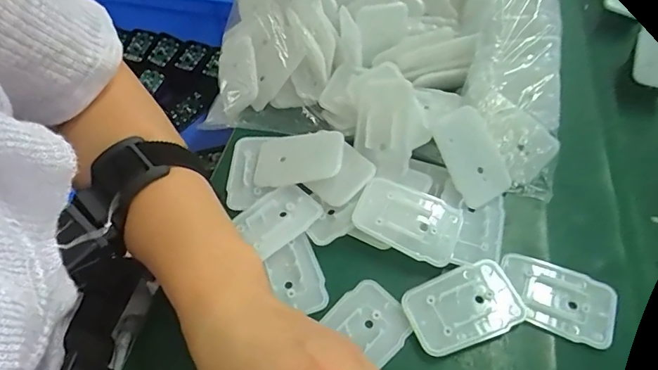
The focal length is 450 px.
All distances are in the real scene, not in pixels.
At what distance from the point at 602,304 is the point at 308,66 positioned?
266 millimetres

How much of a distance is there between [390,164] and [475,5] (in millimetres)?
156

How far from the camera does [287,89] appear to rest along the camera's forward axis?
1.201ft

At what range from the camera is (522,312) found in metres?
0.267

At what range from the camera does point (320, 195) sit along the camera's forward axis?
31.6 cm

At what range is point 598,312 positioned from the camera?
0.873ft

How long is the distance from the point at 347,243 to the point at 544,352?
13.3cm

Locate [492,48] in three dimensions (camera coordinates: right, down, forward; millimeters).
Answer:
(114, -95, 313)

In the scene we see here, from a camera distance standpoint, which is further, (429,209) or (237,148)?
(237,148)

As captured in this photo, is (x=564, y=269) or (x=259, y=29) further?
(x=259, y=29)

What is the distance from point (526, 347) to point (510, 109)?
159 millimetres

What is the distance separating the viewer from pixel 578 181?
319mm

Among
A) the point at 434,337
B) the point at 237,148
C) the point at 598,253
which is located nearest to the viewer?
the point at 434,337

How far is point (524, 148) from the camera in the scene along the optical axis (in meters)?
0.320

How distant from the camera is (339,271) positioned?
291 millimetres

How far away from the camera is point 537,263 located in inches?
11.33

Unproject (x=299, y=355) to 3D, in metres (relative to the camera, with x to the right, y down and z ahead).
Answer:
(-0.012, 0.073, 0.191)

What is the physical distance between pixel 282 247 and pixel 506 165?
16.8cm

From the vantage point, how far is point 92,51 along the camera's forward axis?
10.02 inches

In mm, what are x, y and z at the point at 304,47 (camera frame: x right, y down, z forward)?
(-20, -110, 358)

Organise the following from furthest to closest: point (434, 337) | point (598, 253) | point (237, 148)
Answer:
point (237, 148) → point (598, 253) → point (434, 337)

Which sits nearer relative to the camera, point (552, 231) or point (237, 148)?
point (552, 231)

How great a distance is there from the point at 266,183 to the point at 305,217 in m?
0.043
